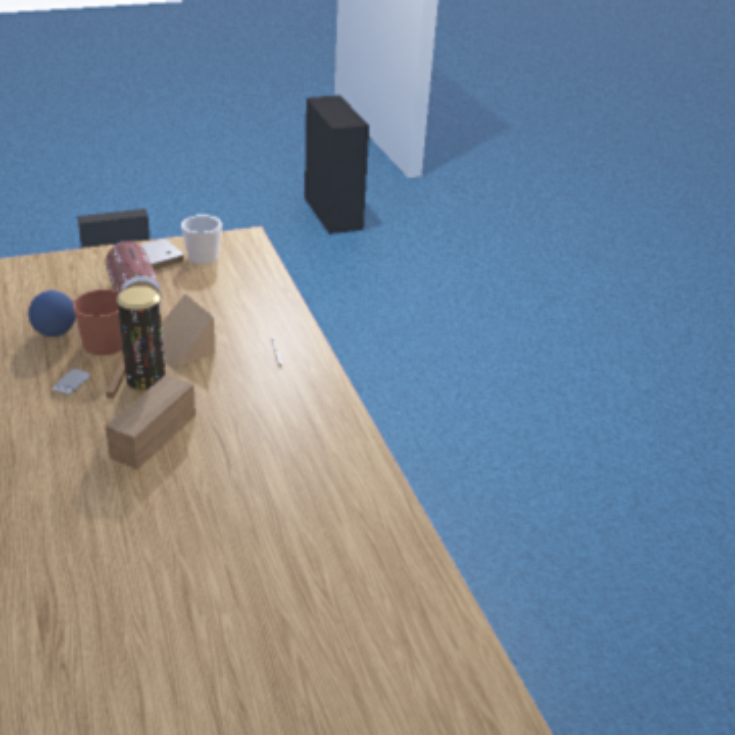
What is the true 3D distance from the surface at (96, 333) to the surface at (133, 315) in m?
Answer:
0.136
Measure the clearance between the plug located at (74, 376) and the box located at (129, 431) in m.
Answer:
0.122
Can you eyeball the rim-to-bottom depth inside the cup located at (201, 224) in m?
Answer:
0.057
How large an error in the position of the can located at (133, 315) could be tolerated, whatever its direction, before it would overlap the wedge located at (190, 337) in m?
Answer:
0.016
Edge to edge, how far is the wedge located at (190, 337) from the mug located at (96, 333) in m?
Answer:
0.023
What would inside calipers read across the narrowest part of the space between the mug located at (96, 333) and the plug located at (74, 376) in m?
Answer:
0.047
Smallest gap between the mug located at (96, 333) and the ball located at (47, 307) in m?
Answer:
0.012
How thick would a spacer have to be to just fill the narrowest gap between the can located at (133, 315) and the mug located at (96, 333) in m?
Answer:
0.052
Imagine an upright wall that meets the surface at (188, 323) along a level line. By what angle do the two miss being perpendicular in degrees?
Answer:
40
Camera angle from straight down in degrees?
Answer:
55
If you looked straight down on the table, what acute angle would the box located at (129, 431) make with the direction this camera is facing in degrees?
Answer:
24
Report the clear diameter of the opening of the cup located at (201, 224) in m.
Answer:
0.058
